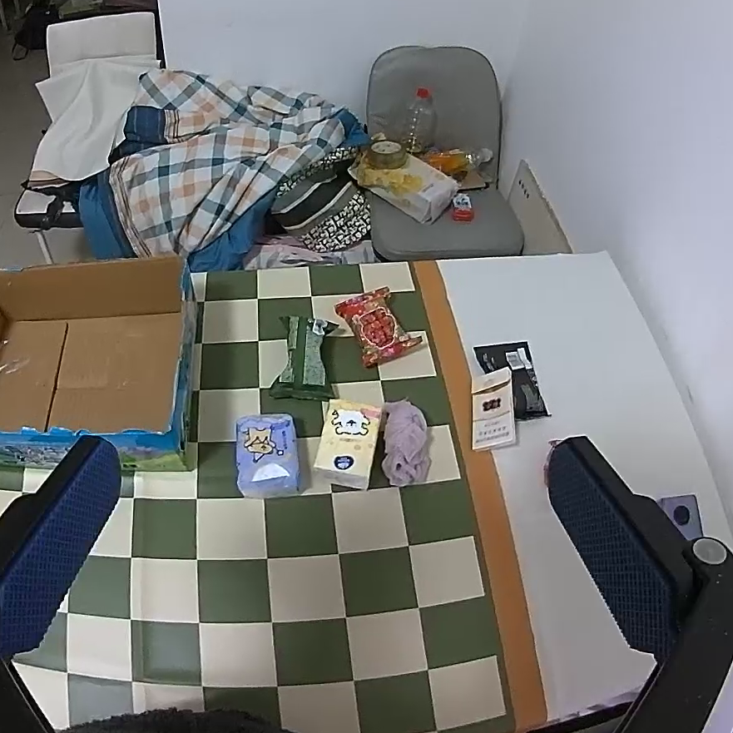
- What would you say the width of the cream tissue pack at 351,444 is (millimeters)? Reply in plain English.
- The estimated width of the cream tissue pack at 351,444 is 63 millimeters.
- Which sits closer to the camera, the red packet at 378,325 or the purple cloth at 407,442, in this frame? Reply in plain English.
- Comparing how far the red packet at 378,325 and the purple cloth at 407,442 are from the camera, the nearer is the purple cloth.
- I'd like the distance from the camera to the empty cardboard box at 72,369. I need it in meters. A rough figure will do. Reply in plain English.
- The empty cardboard box at 72,369 appears at a camera distance of 0.64 meters.
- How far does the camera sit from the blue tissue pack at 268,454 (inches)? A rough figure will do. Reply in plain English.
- Relative to the camera, the blue tissue pack at 268,454 sits at a depth of 22 inches.
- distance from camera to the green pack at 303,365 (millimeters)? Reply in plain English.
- The camera is separated from the green pack at 303,365 by 632 millimeters.
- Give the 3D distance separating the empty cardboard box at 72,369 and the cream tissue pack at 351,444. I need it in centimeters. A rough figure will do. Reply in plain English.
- The 3D distance between the empty cardboard box at 72,369 and the cream tissue pack at 351,444 comes to 39 centimeters.
